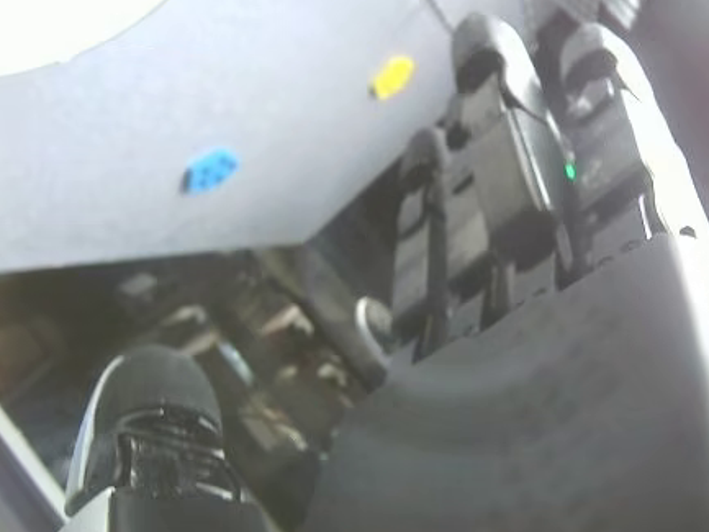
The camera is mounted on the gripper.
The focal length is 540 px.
The spot at (226, 90) is how far from the camera? Roughly 46.3cm from the viewpoint.
How far away from the viewer does the spot at (267, 189) sit? 69.1cm from the camera.
The spot at (133, 33) or the spot at (285, 92): which one is nearer the camera? That would be the spot at (133, 33).
